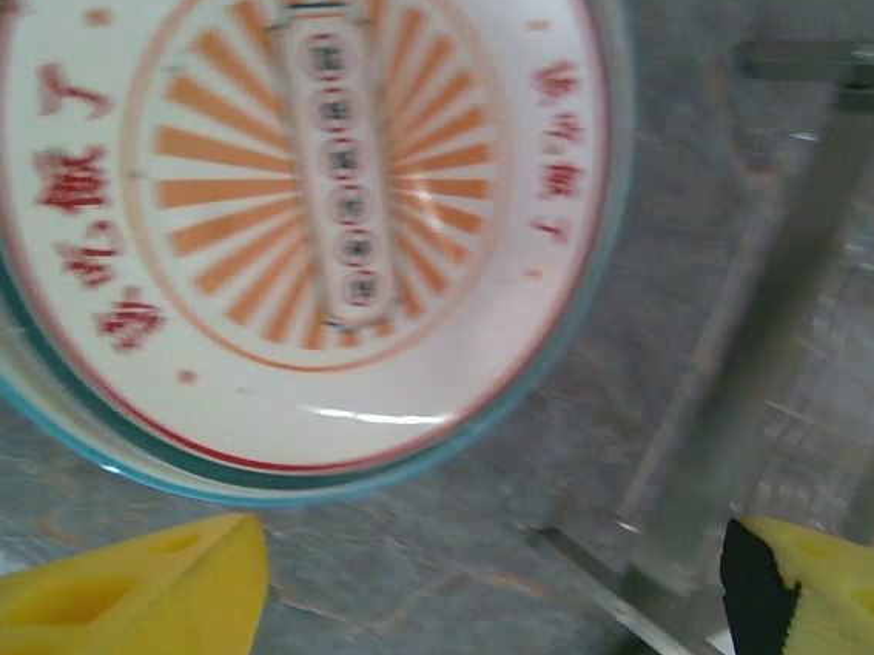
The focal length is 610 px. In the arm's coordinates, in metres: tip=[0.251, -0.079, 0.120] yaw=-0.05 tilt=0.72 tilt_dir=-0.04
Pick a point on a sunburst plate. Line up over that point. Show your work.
Sunburst plate: pixel (310, 204)
Spot straight below the gripper: (246, 335)
Gap right in the picture ≈ 0.024 m
Gap up in the picture ≈ 0.032 m
Picture right, in the arm's axes = (cos(yaw), sin(yaw)) = (cos(-0.05), sin(-0.05)) = (0.999, -0.050)
Picture up, in the arm's axes = (-sin(yaw), cos(yaw)) = (0.050, 0.999)
Move = gap right × picture right + gap up × picture up = 0.024 × (0.999, -0.050) + 0.032 × (0.050, 0.999) = (0.026, 0.031) m
Target = tip + move = (0.251, -0.079) + (0.026, 0.031) = (0.277, -0.048) m
Distance to move = √(0.026² + 0.031²) = 0.040 m
Lined up already (within 0.02 m)? 0.040 ≥ 0.02, so no
